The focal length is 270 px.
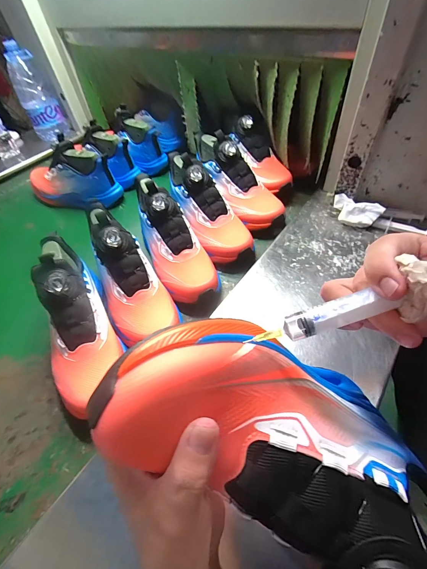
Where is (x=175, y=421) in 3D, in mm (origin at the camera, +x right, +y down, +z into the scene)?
(-20, 73, 145)

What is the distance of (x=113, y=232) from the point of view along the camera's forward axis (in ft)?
1.289

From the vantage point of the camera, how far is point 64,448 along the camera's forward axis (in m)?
0.345

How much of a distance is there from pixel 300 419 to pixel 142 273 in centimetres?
31.9

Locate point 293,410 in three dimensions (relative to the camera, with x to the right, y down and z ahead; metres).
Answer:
(0.049, 0.077, 0.166)

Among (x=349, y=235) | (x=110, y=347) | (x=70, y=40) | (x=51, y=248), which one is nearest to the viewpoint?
(x=110, y=347)

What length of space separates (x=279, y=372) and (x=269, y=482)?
59mm

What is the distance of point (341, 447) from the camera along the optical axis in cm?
16.3

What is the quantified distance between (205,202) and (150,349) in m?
0.404

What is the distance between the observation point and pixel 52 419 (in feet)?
1.217

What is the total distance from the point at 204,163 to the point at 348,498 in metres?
0.608

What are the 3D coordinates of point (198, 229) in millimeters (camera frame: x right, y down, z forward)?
(-29, -108, 522)

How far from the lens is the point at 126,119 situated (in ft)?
2.294

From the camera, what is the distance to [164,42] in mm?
591

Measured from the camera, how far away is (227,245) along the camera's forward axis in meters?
0.486

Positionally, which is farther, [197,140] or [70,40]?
[70,40]

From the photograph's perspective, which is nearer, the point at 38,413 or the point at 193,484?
the point at 193,484

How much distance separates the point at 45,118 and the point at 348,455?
1.145m

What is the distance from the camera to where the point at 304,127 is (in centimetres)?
56.9

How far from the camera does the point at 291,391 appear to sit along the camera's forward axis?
0.174 metres

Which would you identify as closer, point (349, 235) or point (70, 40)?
point (349, 235)

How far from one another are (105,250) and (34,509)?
319 mm

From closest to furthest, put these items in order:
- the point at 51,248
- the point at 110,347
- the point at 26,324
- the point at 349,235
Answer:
1. the point at 110,347
2. the point at 51,248
3. the point at 349,235
4. the point at 26,324
